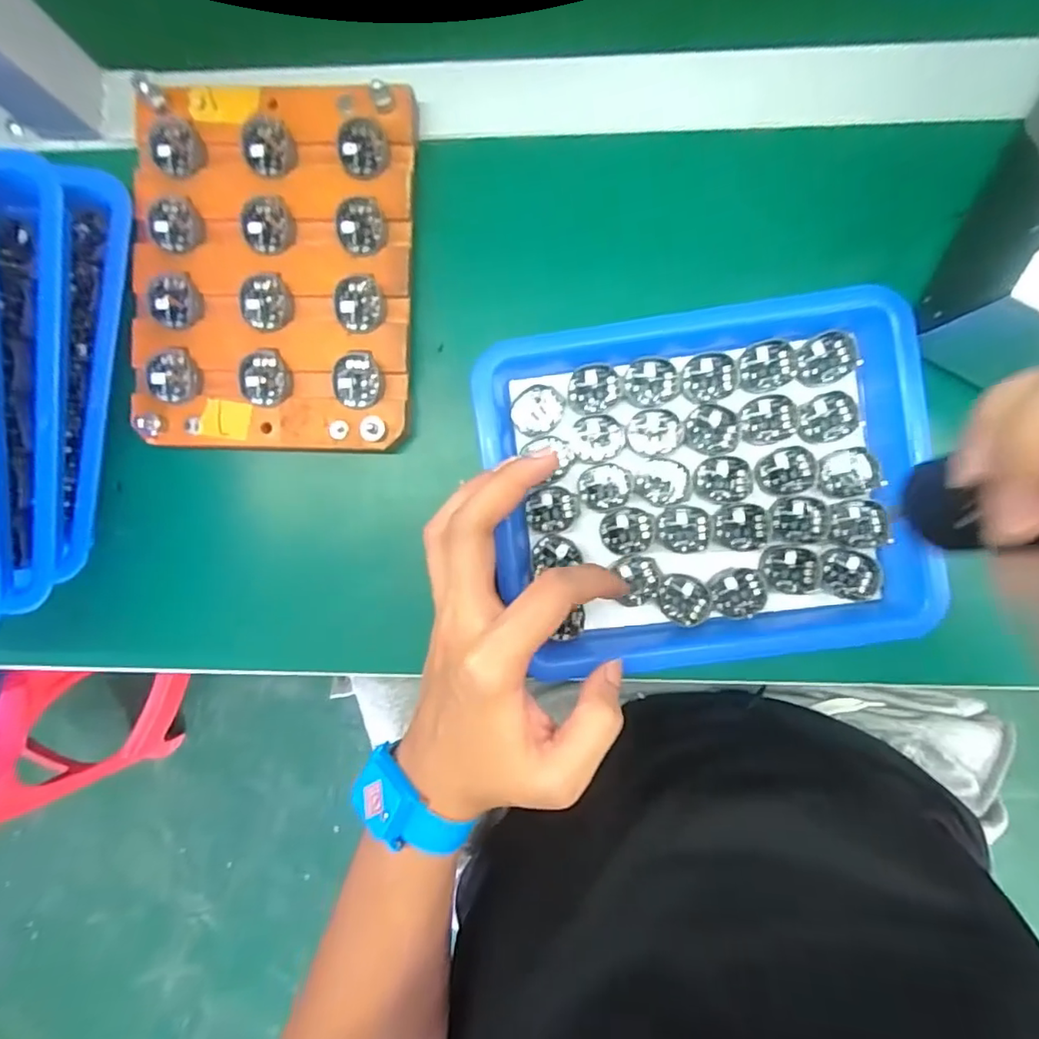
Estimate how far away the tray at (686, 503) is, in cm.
29.2
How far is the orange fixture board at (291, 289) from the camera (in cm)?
29.9
